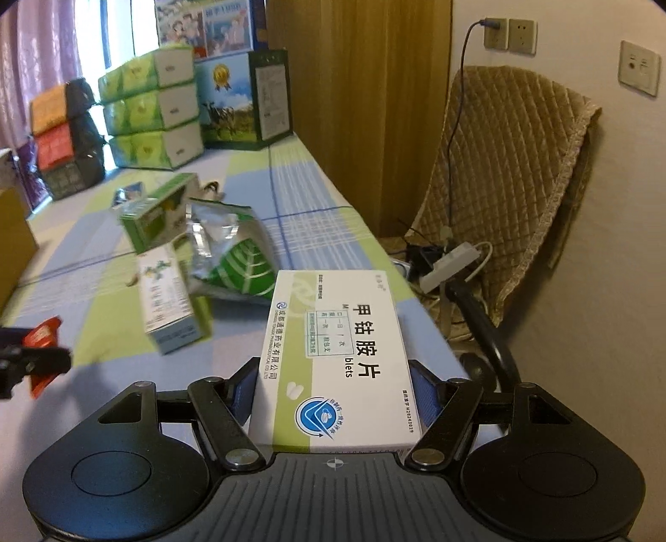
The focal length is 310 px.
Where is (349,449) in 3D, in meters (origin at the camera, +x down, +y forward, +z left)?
(0.062, 0.098, -0.006)

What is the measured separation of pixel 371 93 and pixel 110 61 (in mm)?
1491

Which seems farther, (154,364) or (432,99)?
(432,99)

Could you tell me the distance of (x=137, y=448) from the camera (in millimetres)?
50

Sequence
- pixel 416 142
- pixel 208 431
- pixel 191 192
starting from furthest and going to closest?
pixel 416 142 → pixel 191 192 → pixel 208 431

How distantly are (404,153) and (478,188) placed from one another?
0.285 metres

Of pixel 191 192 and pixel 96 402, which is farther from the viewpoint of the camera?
pixel 191 192

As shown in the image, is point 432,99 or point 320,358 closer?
point 320,358

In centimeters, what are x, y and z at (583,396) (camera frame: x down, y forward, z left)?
(27.8, 51.4, -57.5)

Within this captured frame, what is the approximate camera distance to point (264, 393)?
116mm

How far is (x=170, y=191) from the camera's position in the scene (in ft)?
1.078

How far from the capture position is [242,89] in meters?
0.506

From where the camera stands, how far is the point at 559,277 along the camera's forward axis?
0.572 metres

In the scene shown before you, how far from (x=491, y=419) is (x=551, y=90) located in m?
0.625

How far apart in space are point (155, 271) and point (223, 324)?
0.285 ft

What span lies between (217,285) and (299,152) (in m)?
0.408

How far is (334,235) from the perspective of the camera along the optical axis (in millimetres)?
339

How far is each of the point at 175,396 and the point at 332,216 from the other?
12.29 inches

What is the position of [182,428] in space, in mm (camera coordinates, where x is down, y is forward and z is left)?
(93, 158, 91)

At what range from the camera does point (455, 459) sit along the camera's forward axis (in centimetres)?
5.4

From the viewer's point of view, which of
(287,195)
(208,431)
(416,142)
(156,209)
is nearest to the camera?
(208,431)

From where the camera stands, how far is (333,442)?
10.0cm

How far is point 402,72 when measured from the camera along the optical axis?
71.7 cm
